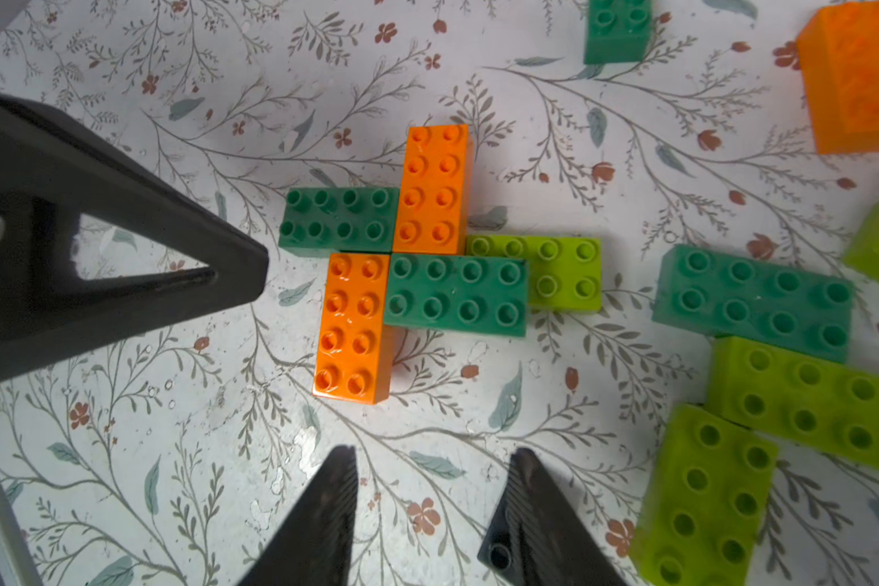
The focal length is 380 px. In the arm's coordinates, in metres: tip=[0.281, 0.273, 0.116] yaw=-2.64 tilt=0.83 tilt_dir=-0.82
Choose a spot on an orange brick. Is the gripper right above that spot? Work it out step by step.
Orange brick: pixel (866, 84)
Where the gripper would land: (485, 436)
Error right in the image ≈ 0.177 m
Error up in the image ≈ 0.141 m
Image right, in the arm's axes = (cos(yaw), sin(yaw)) = (cos(-2.64), sin(-2.64)) = (-0.877, -0.481)
Image up, in the arm's axes = (-sin(yaw), cos(yaw)) = (0.481, -0.877)
Move = error right * image right + error up * image up = 0.177 * (-0.877, -0.481) + 0.141 * (0.481, -0.877) = (-0.087, -0.209) m
Goal = tip + move = (0.281, 0.273) + (-0.087, -0.209) = (0.194, 0.064) m
Distance to move = sqrt((-0.087)^2 + (-0.209)^2) = 0.226 m
Lined up (within 0.02 m)? 0.226 >= 0.02, so no
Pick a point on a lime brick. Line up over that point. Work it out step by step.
Lime brick: pixel (563, 260)
Where the gripper would land: (485, 436)
Error right in the image ≈ 0.042 m
Error up in the image ≈ 0.074 m
Image right, in the arm's axes = (cos(yaw), sin(yaw)) = (cos(-2.64), sin(-2.64)) = (-0.877, -0.481)
Image up, in the arm's axes = (-sin(yaw), cos(yaw)) = (0.481, -0.877)
Move = error right * image right + error up * image up = 0.042 * (-0.877, -0.481) + 0.074 * (0.481, -0.877) = (-0.001, -0.085) m
Goal = tip + move = (0.281, 0.273) + (-0.001, -0.085) = (0.280, 0.188) m
Distance to move = sqrt((-0.001)^2 + (-0.085)^2) = 0.085 m
Lined up to begin with (within 0.02 m)? 0.085 >= 0.02, so no
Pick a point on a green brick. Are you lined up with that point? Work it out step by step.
Green brick: pixel (722, 295)
Where the gripper would land: (485, 436)
Error right in the image ≈ 0.105 m
Error up in the image ≈ 0.056 m
Image right, in the arm's axes = (cos(yaw), sin(yaw)) = (cos(-2.64), sin(-2.64)) = (-0.877, -0.481)
Image up, in the arm's axes = (-sin(yaw), cos(yaw)) = (0.481, -0.877)
Move = error right * image right + error up * image up = 0.105 * (-0.877, -0.481) + 0.056 * (0.481, -0.877) = (-0.065, -0.100) m
Goal = tip + move = (0.281, 0.273) + (-0.065, -0.100) = (0.216, 0.173) m
Distance to move = sqrt((-0.065)^2 + (-0.100)^2) = 0.119 m
Lined up (within 0.02 m)? 0.119 >= 0.02, so no
